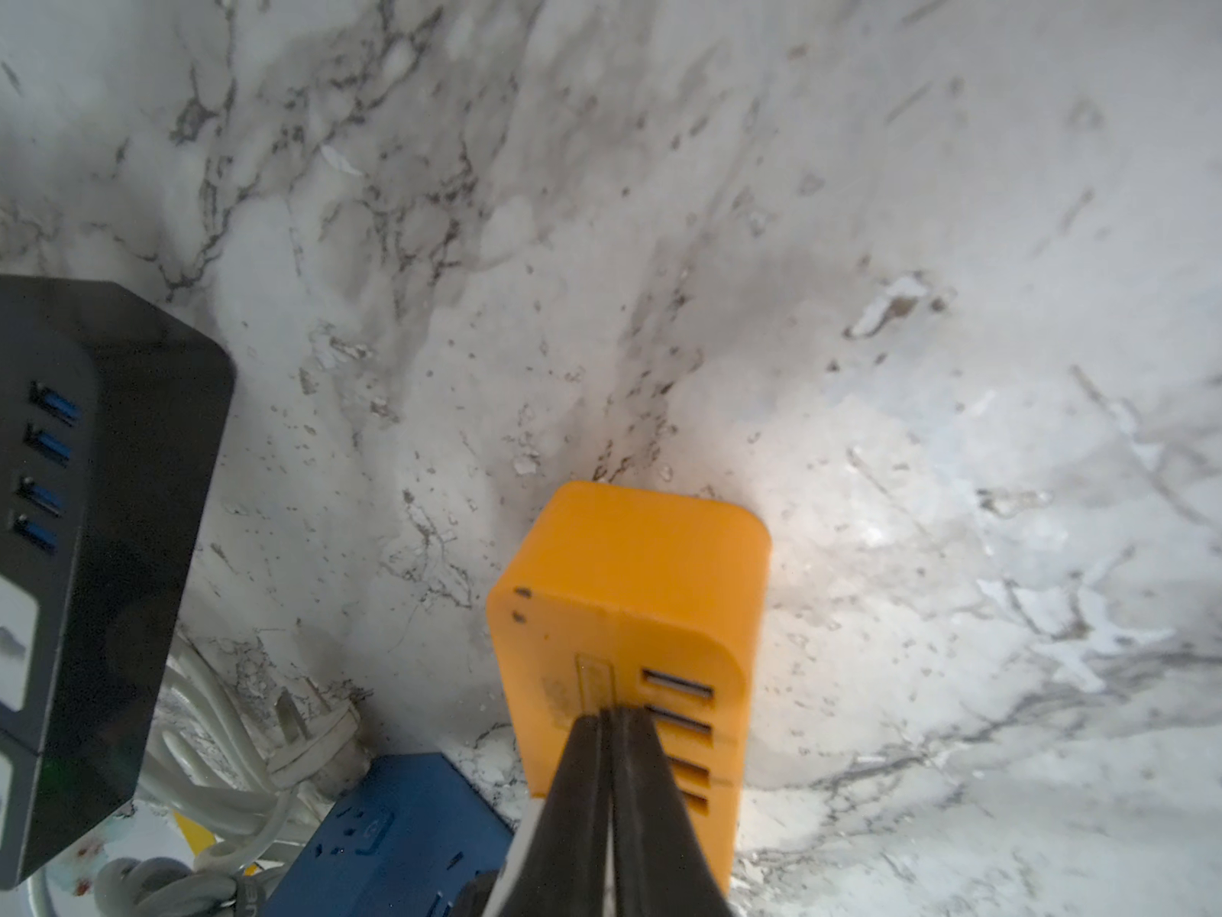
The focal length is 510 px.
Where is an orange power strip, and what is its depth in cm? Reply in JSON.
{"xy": [628, 594], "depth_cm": 8.6}
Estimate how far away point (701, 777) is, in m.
0.096
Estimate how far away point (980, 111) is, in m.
0.063
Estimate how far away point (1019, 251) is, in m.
0.068
